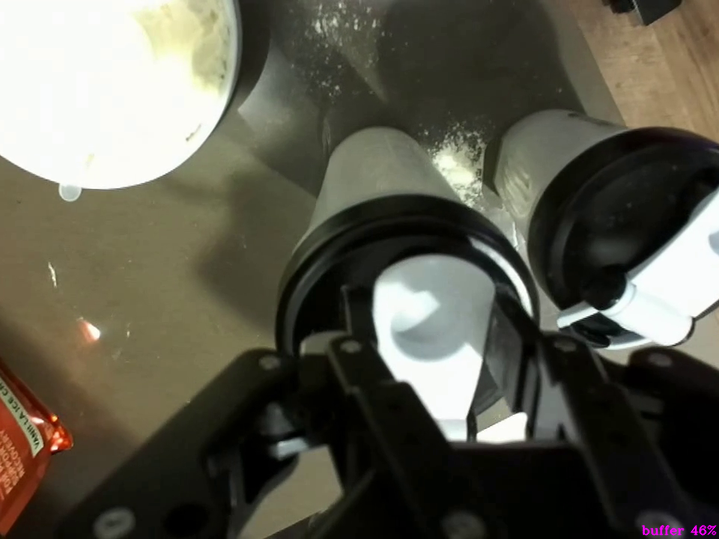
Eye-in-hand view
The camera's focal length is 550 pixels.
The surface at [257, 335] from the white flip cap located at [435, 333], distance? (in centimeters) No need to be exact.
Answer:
~27 cm.
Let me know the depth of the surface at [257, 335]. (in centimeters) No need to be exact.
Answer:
~42 cm.
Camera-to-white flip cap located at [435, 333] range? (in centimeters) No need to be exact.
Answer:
~17 cm.
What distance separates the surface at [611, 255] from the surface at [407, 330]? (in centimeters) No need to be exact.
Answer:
~11 cm.
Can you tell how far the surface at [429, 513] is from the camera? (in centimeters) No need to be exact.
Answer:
~7 cm.
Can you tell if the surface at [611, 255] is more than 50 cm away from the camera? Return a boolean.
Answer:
False
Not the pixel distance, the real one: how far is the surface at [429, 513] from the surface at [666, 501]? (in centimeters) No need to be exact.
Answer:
~3 cm.
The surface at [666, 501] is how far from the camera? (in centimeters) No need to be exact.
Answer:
~8 cm.
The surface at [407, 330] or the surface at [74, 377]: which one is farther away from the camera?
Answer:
The surface at [74, 377].
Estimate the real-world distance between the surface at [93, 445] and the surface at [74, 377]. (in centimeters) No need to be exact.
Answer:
~7 cm.
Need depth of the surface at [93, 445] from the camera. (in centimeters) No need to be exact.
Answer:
~47 cm.
